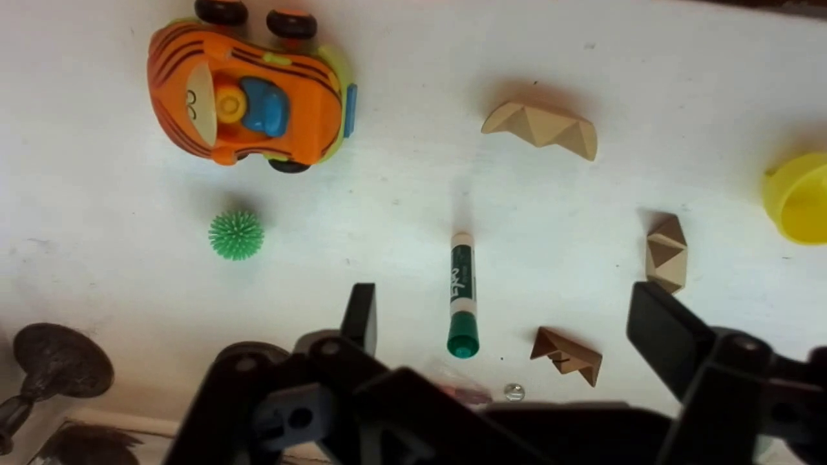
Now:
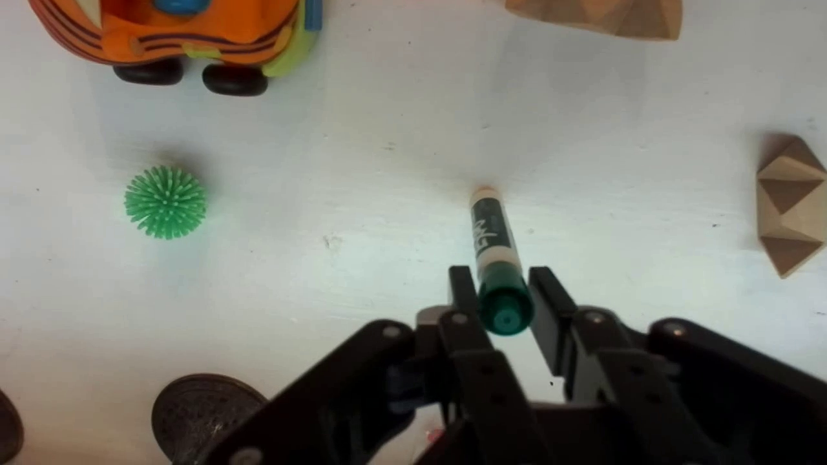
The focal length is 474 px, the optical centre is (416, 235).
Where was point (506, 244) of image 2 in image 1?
[470, 295]
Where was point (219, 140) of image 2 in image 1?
[273, 190]
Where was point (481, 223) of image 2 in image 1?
[455, 271]
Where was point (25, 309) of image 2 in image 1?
[120, 293]
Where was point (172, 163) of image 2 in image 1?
[237, 203]
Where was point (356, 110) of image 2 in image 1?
[373, 177]
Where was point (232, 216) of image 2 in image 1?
[279, 240]
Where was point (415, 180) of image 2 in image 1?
[412, 225]
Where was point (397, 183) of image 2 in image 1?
[400, 226]
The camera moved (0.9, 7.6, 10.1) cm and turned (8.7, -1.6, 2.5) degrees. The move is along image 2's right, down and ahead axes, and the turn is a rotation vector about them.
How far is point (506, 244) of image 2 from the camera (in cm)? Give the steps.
Match in image 1: (470, 295)
Lens distortion: small
With the camera's turn undone = (470, 295) rotated by (-8.7, 1.6, -2.5) degrees = (490, 368)
Parallax in y = 368 − 244 = 124 px
Pixels from centre = 368 − 235 = 133 px
Depth = (focal length × move down − pixels from centre × move ahead) ÷ parallax = (474 × 7.6 − 133 × 10.1) ÷ 124 = (3602.4 − 1343.3) ÷ 124 = 2259.1 ÷ 124 = 18.2 cm
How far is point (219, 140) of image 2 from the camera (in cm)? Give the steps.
Match in image 1: (273, 190)
Lens distortion: small
With the camera's turn undone = (273, 190) rotated by (-8.7, 1.6, -2.5) degrees = (287, 268)
Parallax in y = 268 − 140 = 128 px
Pixels from centre = 268 − 235 = 33 px
Depth = (focal length × move down − pixels from centre × move ahead) ÷ parallax = (474 × 7.6 − 33 × 10.1) ÷ 128 = (3602.4 − 333.3) ÷ 128 = 3269.1 ÷ 128 = 25.5 cm
